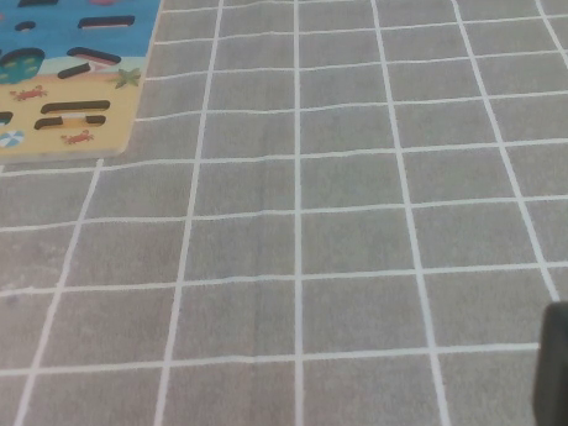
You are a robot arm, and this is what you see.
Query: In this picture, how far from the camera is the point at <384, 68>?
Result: Around 41.0 cm.
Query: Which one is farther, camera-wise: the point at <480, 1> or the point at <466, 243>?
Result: The point at <480, 1>.
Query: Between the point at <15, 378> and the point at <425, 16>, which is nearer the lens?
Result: The point at <15, 378>.
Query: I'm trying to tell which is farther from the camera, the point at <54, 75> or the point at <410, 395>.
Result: The point at <54, 75>.
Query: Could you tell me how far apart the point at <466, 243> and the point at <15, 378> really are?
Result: Around 18.2 cm.
